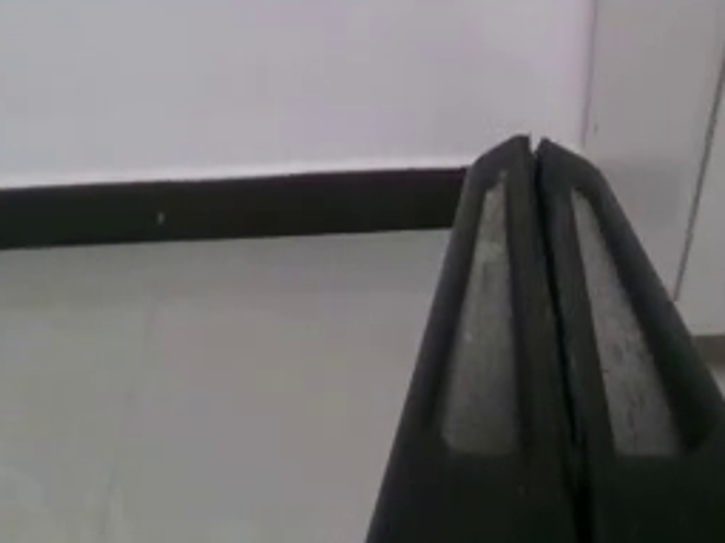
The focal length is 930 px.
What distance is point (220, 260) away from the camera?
2.160 feet

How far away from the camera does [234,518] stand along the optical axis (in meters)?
0.54

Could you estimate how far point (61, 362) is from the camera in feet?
2.01

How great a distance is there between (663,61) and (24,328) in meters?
0.45

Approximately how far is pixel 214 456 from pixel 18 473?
0.11 metres

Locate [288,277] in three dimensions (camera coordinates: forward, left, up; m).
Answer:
(0.646, 0.050, -0.003)

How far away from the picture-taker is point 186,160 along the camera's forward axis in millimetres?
626

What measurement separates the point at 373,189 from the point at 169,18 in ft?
0.57

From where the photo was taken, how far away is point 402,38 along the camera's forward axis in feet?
1.86

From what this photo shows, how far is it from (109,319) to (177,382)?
71 millimetres

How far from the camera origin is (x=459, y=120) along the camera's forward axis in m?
0.61

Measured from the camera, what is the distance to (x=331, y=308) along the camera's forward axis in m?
0.63

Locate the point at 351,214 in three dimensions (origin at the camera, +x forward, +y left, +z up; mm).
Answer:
(651, 8, 40)

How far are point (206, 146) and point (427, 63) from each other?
15.6 cm

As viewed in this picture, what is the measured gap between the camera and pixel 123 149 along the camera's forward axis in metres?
0.62

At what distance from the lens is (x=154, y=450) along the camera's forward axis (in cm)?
57.0

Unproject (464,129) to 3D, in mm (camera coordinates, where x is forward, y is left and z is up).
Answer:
(612, -68, 95)

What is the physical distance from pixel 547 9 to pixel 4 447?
418 mm
